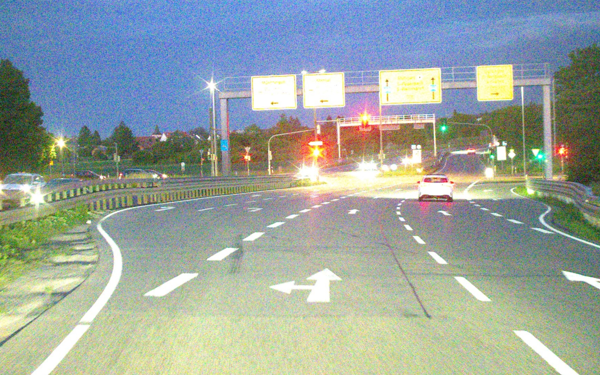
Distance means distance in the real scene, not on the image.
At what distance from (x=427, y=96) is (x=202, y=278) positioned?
6289 cm

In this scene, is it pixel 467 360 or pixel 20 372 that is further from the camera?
pixel 467 360

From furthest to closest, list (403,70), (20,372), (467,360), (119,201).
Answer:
(403,70), (119,201), (467,360), (20,372)

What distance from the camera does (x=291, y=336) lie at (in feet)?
35.9

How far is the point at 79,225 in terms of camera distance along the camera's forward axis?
33.0m

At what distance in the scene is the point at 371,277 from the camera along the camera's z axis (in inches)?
679

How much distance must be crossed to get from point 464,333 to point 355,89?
6831 cm

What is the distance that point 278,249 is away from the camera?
23.0 metres

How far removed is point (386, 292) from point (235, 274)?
3.16m

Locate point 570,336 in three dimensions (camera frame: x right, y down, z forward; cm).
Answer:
(254, 139, 1122)

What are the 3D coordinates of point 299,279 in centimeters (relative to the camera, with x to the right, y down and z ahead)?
(0, 129, 1685)

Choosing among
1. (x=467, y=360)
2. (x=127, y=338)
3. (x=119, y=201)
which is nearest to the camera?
(x=467, y=360)

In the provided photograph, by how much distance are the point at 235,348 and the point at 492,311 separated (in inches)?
152

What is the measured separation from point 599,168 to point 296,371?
7168 cm

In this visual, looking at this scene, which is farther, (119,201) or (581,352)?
(119,201)

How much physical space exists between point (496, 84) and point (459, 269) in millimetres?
60589

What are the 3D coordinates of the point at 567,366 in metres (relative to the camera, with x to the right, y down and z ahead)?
(2.11, 1.40, 9.45)

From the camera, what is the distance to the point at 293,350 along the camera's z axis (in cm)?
1012

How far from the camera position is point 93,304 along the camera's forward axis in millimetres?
13358

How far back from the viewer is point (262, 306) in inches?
528

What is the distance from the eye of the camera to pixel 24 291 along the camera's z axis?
51.0ft

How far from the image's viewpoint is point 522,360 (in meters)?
9.66
